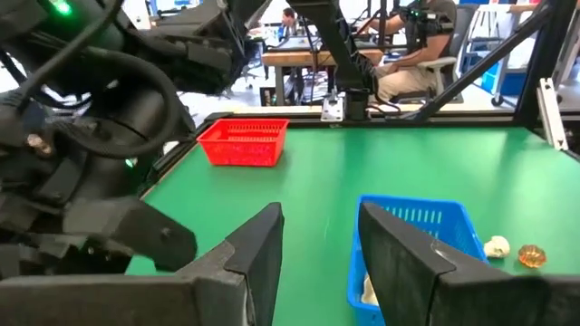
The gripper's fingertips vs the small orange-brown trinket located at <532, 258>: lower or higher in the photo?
higher

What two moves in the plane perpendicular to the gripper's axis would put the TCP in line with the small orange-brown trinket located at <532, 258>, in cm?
24.8 centimeters right, then 14.6 centimeters down

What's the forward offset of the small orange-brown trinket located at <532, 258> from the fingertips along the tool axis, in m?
0.165 meters

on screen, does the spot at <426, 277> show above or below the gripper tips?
below

